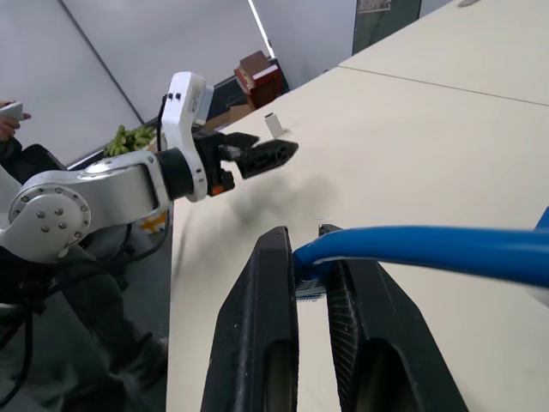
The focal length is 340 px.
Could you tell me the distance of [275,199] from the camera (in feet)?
1.27

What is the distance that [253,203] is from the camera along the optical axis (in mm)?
401

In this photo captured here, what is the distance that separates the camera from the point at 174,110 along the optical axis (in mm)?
303

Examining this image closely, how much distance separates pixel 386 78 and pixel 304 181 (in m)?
0.27

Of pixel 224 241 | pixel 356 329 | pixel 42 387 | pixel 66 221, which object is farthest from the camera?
pixel 42 387

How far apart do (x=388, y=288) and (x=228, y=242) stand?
0.970 feet

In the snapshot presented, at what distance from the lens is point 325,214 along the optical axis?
32.9 centimetres

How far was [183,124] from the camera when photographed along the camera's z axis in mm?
302

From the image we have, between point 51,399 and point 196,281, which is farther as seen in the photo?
point 51,399

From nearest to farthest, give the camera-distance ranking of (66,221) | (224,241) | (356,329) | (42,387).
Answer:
(356,329), (66,221), (224,241), (42,387)

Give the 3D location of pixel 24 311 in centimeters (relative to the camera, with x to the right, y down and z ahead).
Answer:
(-20.1, 8.6, 27.2)

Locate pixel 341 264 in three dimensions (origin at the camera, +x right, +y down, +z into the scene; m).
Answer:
(0.016, 0.013, 0.074)

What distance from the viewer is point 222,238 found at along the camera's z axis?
0.37 meters

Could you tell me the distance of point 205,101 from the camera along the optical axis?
31.9cm

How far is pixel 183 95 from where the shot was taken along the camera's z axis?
0.983 feet

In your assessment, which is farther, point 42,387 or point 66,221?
point 42,387

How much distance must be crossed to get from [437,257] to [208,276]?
11.43 inches

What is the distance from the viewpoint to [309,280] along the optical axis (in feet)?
0.27

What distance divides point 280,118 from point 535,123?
38.2 centimetres

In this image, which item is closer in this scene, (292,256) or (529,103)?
(292,256)

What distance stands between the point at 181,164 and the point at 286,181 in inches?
5.71

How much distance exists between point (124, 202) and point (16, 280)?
10.0 centimetres

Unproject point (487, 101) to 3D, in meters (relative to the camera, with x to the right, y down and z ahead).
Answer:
(0.237, -0.114, 0.361)
